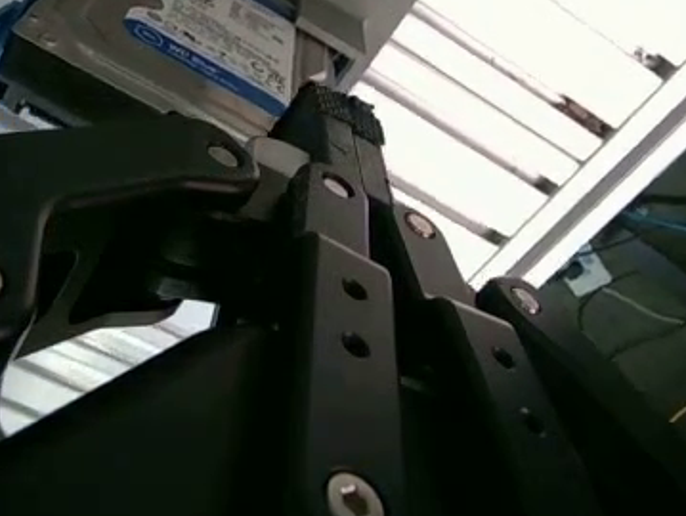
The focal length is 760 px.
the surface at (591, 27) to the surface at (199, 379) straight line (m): 0.320
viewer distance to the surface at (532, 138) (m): 0.384
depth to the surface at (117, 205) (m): 0.098
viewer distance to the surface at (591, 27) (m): 0.350
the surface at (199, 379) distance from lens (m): 0.084
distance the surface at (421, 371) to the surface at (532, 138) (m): 0.298
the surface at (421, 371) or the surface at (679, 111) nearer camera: surface at (421, 371)
